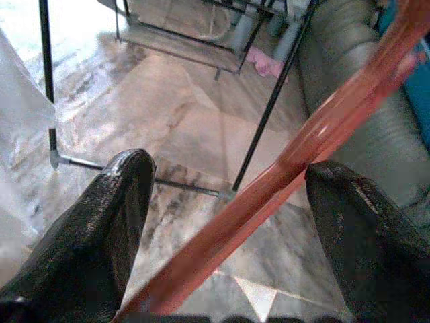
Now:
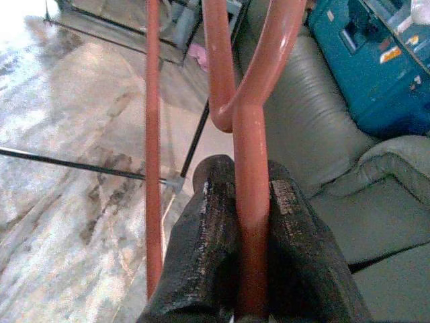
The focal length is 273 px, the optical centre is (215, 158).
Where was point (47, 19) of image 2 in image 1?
[117, 38]
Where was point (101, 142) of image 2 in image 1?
[160, 153]
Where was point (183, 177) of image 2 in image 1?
[235, 190]
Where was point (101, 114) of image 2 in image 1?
[161, 125]
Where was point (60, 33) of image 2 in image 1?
[128, 48]
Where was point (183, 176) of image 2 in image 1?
[235, 188]
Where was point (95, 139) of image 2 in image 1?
[155, 150]
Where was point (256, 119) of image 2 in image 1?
moved
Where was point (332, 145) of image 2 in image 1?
[395, 173]
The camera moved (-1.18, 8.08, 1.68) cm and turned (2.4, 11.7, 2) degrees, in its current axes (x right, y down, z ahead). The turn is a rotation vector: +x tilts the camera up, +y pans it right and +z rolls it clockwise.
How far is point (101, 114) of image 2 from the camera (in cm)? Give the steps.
Same point in image 1: (161, 125)
Lens distortion: small
Corrected for the turn = (161, 125) rotated by (-2.4, -11.7, -2) degrees = (99, 138)
Shift in y = 138 - 114 = 24 px
Pixels from centre = 138 - 158 = -20 px
Depth = (focal length * move down - pixels from centre * move ahead) / shift = (273 * 8.08 - (-20) * 1.68) / 24 = (2205.84 - (-33.6)) / 24 = 2239.44 / 24 = 93.3 cm
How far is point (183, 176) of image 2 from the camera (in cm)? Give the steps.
Same point in image 1: (235, 188)
Lens distortion: small
Corrected for the turn = (235, 188) rotated by (-2.4, -11.7, -2) degrees = (180, 200)
Shift in y = 200 - 176 = 24 px
Pixels from centre = 200 - 158 = 42 px
Depth = (focal length * move down - pixels from centre * move ahead) / shift = (273 * 8.08 - 42 * 1.68) / 24 = (2205.84 - 70.56) / 24 = 2135.28 / 24 = 89.0 cm
